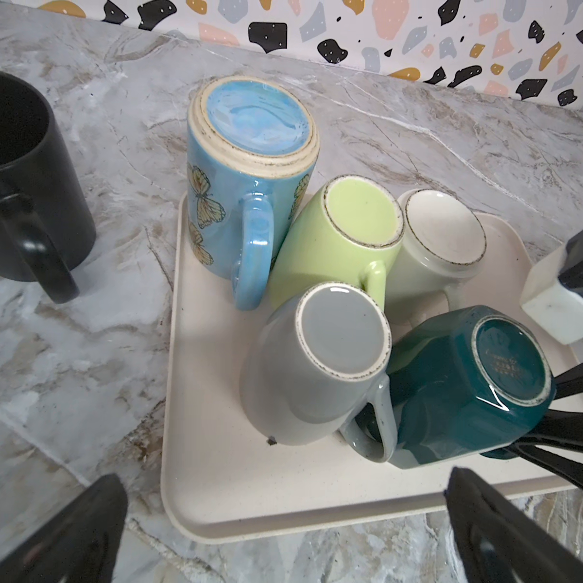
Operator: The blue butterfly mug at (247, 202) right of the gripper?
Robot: Nope.
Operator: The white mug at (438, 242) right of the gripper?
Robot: Yep.
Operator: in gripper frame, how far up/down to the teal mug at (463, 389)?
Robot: 0.9 inches down.
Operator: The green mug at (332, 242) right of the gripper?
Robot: Yep.
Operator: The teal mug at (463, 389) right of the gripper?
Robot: Yep.
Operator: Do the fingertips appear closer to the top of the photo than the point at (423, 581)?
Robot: Yep.
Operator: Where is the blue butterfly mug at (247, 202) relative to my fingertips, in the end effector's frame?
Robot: 1.0 inches to the left; 2.0 inches up; 5.3 inches forward.
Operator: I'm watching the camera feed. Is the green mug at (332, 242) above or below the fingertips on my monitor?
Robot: Above.
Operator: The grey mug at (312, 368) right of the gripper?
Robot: Yep.
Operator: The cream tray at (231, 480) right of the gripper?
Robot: Nope.
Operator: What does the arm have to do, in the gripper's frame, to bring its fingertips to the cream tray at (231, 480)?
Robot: 1.5 inches to the left; 4.1 inches down; 3.1 inches forward.
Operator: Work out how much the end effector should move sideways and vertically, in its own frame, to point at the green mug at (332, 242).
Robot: 1.0 inches to the right; 1.2 inches up.
